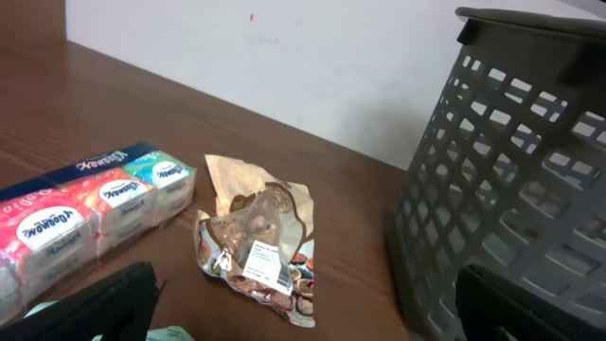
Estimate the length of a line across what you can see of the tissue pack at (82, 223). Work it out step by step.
Real size: about 7.9 cm
Endpoints: (50, 171), (102, 254)
Size in the image = sqrt((102 - 50)^2 + (254 - 171)^2) = 98 px
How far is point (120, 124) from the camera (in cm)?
43.5
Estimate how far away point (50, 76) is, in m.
0.483
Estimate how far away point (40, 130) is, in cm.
37.0
